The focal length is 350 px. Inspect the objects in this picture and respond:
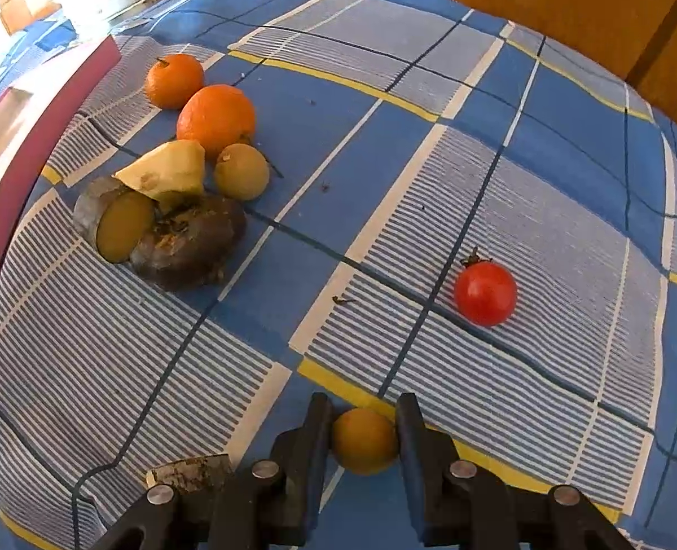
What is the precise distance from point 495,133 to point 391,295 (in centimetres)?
12.7

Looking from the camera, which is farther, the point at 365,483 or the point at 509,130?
the point at 509,130

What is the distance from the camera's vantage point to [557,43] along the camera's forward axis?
248 mm

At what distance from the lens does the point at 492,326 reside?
136 mm

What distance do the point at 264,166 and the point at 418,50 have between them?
0.545 ft

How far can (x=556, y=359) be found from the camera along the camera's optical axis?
0.424 feet

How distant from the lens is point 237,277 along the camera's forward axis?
14.5cm

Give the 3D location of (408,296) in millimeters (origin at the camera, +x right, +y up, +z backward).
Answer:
(29, -9, -142)

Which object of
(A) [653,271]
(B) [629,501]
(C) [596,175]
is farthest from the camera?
(C) [596,175]

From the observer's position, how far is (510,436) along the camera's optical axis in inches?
4.56

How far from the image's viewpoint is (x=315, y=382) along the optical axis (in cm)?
12.7

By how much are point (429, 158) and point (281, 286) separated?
10.1 centimetres

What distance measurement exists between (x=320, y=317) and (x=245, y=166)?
0.246 feet

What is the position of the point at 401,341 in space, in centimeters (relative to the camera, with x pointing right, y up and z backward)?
(2.5, -2.6, -13.4)

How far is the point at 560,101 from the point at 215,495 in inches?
12.09

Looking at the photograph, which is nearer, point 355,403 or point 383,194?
point 355,403

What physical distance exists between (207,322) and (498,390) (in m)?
0.124

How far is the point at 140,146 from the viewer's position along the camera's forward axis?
18.0 centimetres

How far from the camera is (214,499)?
0.206ft

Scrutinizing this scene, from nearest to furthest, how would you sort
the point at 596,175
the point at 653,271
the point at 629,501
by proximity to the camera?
the point at 629,501
the point at 653,271
the point at 596,175

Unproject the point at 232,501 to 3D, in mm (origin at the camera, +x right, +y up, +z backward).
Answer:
(-24, -48, -61)

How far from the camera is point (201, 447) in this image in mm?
115
